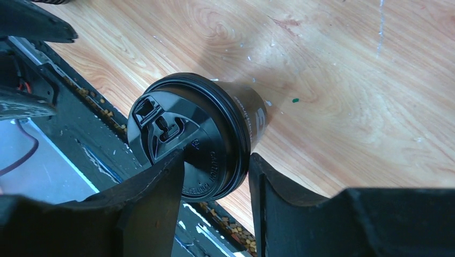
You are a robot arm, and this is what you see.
The arm's lateral step to align the jaws with the black-lidded cup is 8mm left.
In this image, the depth of the black-lidded cup is roughly 131mm.
